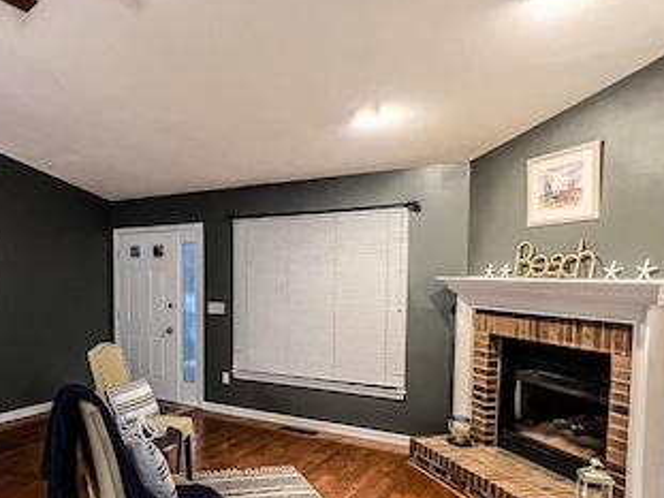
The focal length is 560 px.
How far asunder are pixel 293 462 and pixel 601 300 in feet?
7.35

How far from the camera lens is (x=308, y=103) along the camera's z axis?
12.2 feet

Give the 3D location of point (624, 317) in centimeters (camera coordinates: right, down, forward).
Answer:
(142, 38, 323)

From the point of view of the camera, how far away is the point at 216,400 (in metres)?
5.51

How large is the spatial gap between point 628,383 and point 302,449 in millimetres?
2274

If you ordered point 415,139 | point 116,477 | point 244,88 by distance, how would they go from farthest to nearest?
point 415,139
point 244,88
point 116,477

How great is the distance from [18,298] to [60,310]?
1.79ft

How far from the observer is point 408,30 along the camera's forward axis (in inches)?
116

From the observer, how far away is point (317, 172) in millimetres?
5004

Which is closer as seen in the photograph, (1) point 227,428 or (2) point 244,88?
(2) point 244,88

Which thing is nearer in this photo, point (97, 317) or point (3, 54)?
point (3, 54)

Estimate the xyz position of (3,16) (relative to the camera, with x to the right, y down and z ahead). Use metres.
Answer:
(-1.72, -1.22, 2.74)

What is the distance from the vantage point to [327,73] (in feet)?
11.0

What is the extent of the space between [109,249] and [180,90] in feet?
10.2

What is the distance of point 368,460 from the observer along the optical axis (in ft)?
14.0

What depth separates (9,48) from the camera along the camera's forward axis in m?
3.05

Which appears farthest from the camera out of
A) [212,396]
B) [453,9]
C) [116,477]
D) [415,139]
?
[212,396]

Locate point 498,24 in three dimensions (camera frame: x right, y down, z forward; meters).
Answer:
(0.70, -1.00, 2.92)

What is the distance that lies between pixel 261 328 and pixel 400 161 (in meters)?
1.95

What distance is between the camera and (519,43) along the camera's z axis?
310 cm

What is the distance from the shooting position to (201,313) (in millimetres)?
5590

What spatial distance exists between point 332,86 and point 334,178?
1.63 metres

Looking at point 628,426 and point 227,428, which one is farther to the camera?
point 227,428
